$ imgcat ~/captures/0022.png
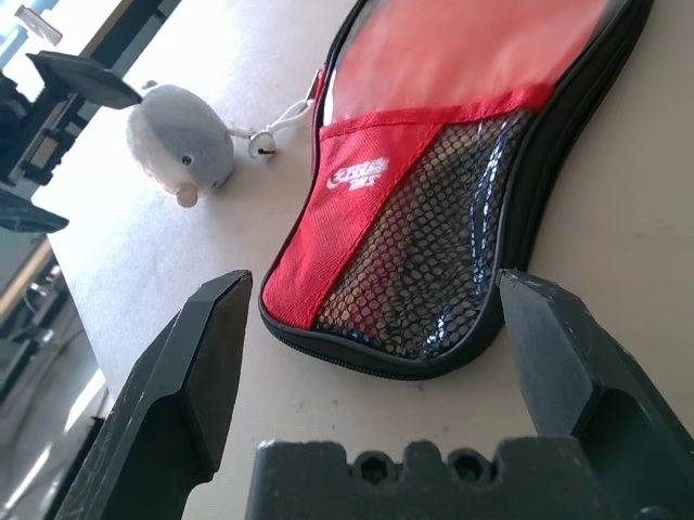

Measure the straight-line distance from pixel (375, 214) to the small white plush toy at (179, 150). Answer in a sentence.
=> It comes to 6.4 inches.
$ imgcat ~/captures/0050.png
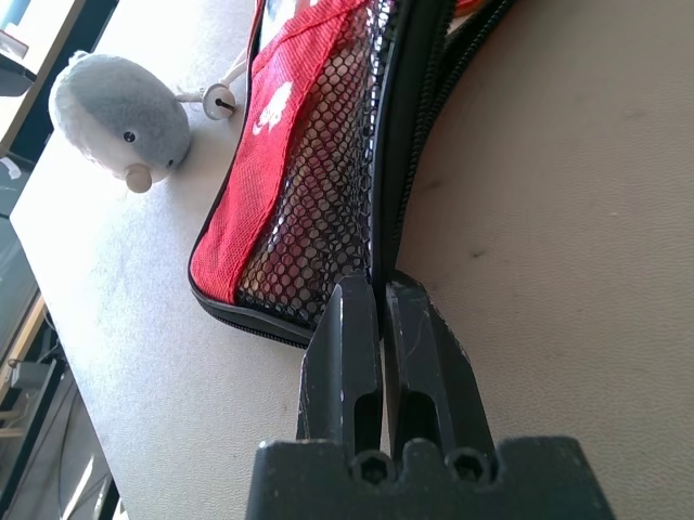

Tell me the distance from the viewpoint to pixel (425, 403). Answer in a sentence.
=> It's roughly 3.1 inches from the lens.
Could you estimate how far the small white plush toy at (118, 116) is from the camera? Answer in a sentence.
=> The depth is 9.7 inches.
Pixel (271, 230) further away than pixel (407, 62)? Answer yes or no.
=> Yes.
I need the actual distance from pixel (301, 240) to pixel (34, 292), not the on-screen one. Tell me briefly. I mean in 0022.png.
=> Roughly 100.5 inches.
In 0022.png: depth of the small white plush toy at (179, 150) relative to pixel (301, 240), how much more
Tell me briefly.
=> by 2.7 inches
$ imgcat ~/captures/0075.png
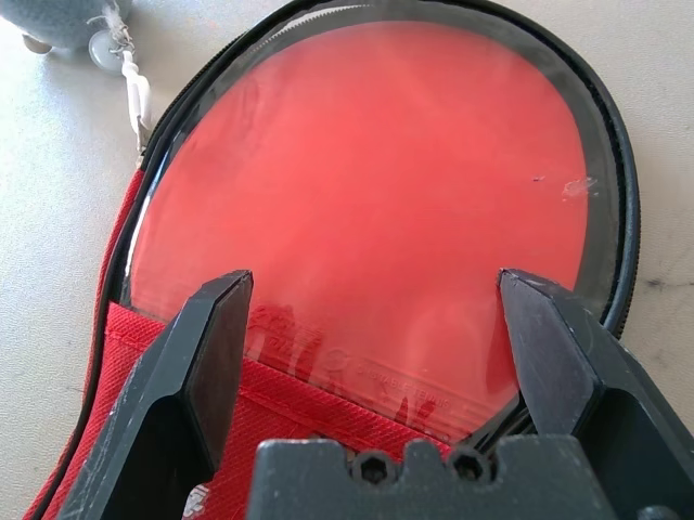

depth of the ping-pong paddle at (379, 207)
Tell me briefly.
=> 5.4 inches.
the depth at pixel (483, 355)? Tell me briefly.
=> 4.6 inches, roughly.
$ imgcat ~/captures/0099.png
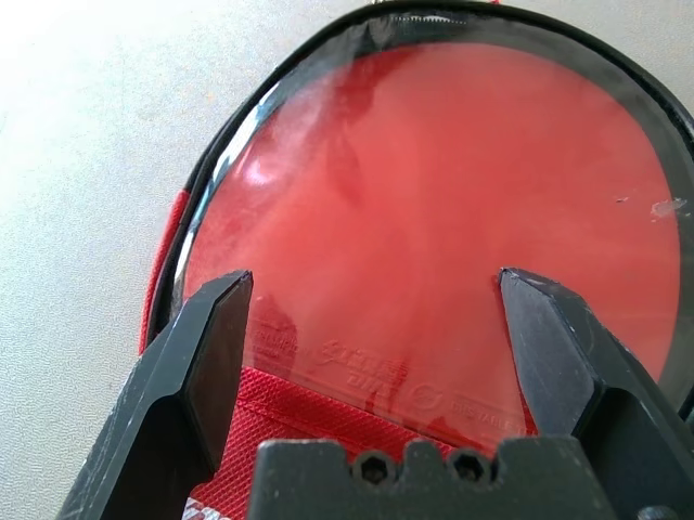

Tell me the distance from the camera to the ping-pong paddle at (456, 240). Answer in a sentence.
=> I'd say 5.3 inches.
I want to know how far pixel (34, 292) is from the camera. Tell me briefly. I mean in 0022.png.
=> 86.8 inches or so.
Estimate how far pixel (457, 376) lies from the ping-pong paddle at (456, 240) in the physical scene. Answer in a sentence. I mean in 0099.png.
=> My estimate is 1.7 inches.
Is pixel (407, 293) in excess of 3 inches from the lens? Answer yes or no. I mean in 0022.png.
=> Yes.
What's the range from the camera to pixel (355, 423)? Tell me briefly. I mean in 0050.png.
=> About 3.0 inches.
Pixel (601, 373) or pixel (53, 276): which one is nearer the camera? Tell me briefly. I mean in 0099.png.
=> Pixel (601, 373), I think.
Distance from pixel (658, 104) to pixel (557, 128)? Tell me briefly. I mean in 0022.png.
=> Approximately 1.4 inches.
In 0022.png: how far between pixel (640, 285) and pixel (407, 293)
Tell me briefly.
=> About 3.1 inches, straight-line.
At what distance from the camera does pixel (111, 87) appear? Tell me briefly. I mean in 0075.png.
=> 8.2 inches or so.
